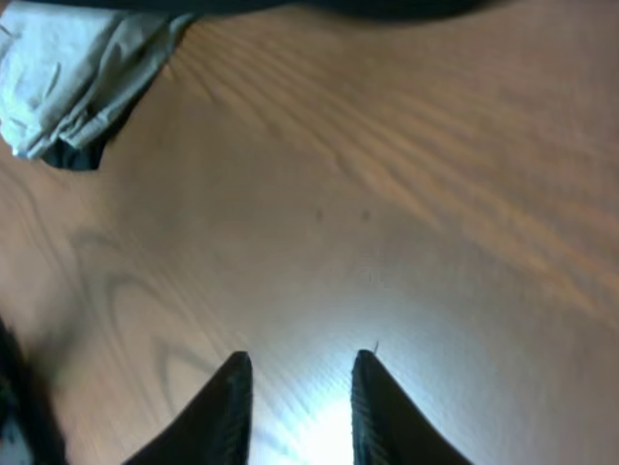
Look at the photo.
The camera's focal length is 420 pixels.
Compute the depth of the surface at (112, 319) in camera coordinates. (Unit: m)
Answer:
0.422 metres.
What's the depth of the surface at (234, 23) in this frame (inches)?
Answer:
16.7 inches.
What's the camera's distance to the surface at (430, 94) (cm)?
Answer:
29.5 centimetres.
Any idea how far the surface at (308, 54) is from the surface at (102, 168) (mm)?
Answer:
288 millimetres.
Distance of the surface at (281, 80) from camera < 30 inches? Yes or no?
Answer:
Yes.
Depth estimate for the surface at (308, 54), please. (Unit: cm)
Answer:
36.3 centimetres.
